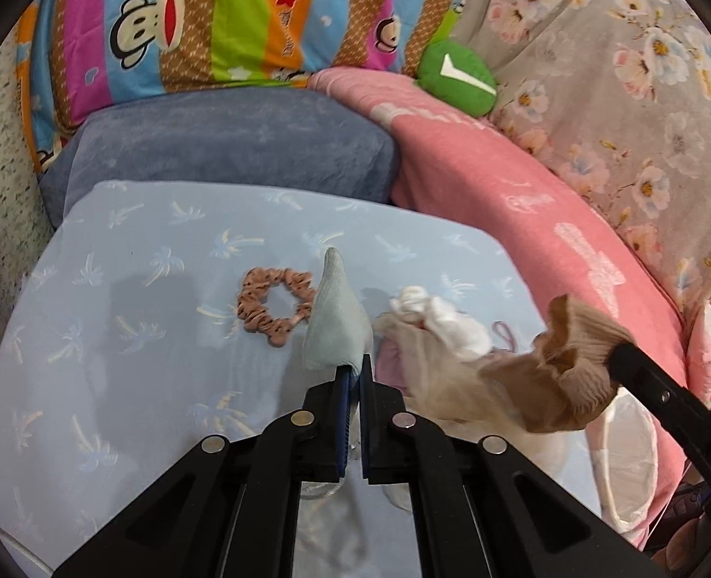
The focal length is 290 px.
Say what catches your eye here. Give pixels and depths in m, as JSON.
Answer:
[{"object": "light blue palm-print cushion", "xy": [115, 310], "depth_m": 0.192}, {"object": "green plush", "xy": [457, 77], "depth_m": 0.846}, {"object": "pale blue cloth", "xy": [337, 320], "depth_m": 0.115}, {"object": "pink scrunchie", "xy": [276, 306], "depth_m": 0.245}, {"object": "sheer beige fabric", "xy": [426, 372], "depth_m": 0.188}, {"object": "crumpled white tissue", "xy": [450, 322], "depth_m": 0.219}]

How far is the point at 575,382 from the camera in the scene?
0.305 feet

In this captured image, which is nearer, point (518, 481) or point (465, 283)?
point (518, 481)

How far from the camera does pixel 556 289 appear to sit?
41.4 cm

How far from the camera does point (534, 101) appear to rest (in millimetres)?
768

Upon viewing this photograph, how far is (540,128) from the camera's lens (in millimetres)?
821

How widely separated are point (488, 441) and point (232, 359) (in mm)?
194

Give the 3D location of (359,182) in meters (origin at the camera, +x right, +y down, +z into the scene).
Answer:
(0.009, -0.247, 0.645)

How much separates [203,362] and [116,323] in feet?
0.310

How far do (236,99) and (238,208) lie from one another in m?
0.487

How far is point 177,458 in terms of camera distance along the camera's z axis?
0.481 feet

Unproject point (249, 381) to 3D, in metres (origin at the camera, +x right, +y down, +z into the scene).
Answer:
(-0.080, 0.069, 0.200)

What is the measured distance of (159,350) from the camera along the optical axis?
0.620 feet

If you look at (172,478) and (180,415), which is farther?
(180,415)

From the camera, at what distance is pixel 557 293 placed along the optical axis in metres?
0.414

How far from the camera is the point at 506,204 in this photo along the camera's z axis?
46.4 centimetres

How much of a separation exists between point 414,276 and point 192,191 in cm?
29.4

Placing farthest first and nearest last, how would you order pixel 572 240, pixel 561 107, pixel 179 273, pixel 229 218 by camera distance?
pixel 561 107 > pixel 572 240 > pixel 229 218 > pixel 179 273
